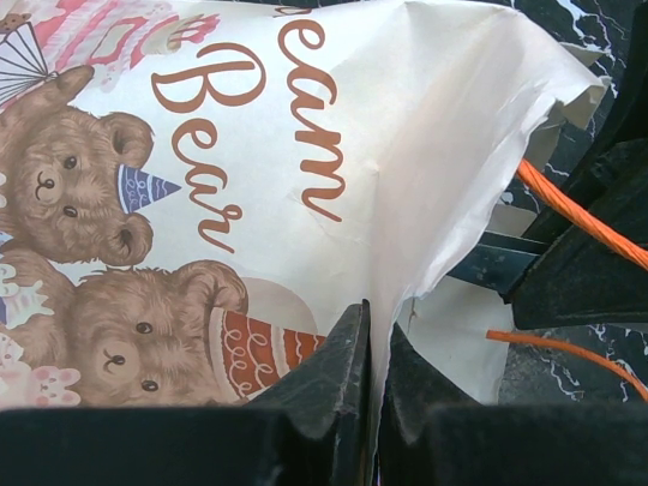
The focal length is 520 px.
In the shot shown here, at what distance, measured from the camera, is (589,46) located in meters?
0.346

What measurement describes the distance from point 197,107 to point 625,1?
35.7 centimetres

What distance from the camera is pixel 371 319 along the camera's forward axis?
0.423 feet

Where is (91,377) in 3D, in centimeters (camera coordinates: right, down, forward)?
(-6.7, 3.9, 15.7)

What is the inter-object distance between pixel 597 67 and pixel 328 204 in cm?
29.7

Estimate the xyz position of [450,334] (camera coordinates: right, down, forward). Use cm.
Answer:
(6.7, 4.8, 26.9)

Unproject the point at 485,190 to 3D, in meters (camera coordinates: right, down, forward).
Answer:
(0.035, -0.011, 0.110)

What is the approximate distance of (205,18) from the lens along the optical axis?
153 mm

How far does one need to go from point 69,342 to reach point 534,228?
15.7cm

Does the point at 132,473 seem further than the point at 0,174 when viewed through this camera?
No

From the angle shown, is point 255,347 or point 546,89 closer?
point 546,89

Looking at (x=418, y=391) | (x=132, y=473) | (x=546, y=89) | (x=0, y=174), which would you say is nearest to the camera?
(x=132, y=473)

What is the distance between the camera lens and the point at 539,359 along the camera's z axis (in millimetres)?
300

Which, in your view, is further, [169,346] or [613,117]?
[613,117]

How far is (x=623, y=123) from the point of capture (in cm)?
17.3

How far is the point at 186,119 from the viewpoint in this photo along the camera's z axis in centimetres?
14.6

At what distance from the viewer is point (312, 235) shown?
14.3 cm

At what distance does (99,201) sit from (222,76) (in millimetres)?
52

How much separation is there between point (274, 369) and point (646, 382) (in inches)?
10.54

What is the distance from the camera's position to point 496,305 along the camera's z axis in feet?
0.883

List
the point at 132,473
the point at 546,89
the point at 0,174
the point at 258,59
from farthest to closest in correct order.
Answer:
1. the point at 0,174
2. the point at 258,59
3. the point at 546,89
4. the point at 132,473

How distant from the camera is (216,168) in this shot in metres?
0.146

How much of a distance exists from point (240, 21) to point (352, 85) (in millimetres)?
38
